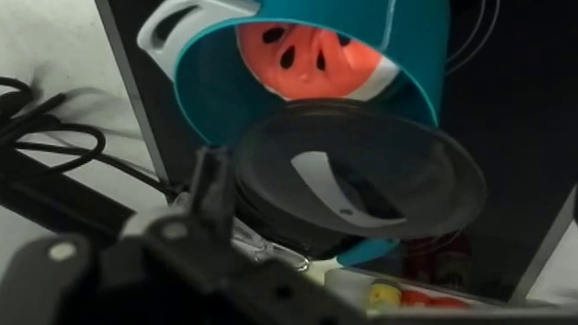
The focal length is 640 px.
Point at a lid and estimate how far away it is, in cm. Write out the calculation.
Pixel: (367, 173)
Edges: (248, 130), (477, 215)
Size in the image = √((477 − 248)² + (215 − 130)²) = 244 px
True size ≈ 11.0 cm
Distance from the camera = focal length × true size / size in the image = 640 × 11.0 / 244 = 28.9 cm
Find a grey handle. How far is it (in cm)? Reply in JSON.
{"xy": [208, 6], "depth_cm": 22.8}
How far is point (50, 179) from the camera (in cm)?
58.4
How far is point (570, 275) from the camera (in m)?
0.48
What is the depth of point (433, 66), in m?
0.25
